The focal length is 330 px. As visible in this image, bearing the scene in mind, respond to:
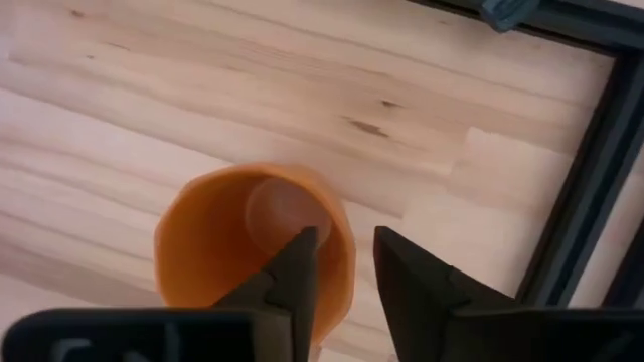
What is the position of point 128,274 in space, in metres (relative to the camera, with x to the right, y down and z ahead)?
(-0.149, 0.070, 0.254)

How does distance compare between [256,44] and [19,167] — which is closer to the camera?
[256,44]

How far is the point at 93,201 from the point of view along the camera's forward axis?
0.249 metres

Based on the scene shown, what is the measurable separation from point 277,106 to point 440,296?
187 mm

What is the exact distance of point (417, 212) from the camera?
0.746 ft

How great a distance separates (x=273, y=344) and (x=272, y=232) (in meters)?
0.192

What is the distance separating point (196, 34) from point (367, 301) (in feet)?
0.736

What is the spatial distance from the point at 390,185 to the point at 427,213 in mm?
32

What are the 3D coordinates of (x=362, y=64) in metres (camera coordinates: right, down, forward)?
(0.029, -0.080, 0.218)

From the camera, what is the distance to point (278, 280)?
6.8 centimetres

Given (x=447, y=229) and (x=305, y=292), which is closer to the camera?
(x=305, y=292)

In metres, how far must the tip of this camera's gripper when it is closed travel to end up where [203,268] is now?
0.096

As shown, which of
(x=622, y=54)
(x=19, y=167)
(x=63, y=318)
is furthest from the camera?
(x=19, y=167)

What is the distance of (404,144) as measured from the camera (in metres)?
0.222

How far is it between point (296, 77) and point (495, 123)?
0.136m

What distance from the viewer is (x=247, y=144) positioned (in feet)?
0.760

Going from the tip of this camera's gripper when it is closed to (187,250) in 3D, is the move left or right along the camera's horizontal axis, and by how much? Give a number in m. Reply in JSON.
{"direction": "left", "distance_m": 0.075}

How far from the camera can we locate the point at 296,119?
226 mm

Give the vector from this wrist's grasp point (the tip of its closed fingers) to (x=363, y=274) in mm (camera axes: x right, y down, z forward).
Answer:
(22, 47, 128)

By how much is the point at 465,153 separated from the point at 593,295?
0.134m

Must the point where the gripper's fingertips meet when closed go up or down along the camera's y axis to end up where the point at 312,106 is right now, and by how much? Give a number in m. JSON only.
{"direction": "up", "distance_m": 0.072}

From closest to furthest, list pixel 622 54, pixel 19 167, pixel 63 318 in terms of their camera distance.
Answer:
1. pixel 63 318
2. pixel 622 54
3. pixel 19 167

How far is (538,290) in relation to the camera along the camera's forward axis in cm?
21.6

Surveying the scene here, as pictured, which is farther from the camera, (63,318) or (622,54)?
(622,54)

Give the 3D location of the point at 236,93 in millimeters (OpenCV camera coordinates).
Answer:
(-57, -63, 228)

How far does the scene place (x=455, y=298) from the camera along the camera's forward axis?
62 mm

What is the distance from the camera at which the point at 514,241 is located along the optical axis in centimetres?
22.4
